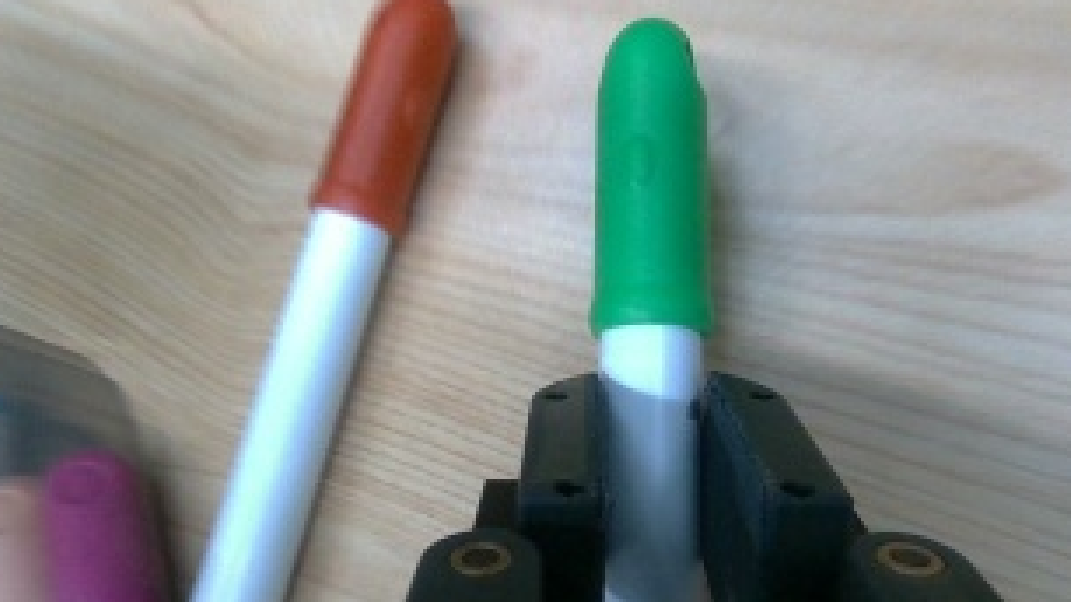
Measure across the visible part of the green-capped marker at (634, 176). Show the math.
Real size ≈ 1.4 cm
Opposite edges: (596, 176), (705, 176)
Size in the image = 705 − 596 = 109 px
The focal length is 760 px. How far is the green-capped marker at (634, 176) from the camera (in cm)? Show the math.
Depth = focal length × real size ÷ size in the image = 760 × 1.4 ÷ 109 = 9.8 cm
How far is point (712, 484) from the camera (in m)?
0.09
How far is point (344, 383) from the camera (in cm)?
13.8
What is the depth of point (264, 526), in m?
0.13
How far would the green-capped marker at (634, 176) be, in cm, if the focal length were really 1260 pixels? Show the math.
Depth = focal length × real size ÷ size in the image = 1260 × 1.4 ÷ 109 = 16.2 cm
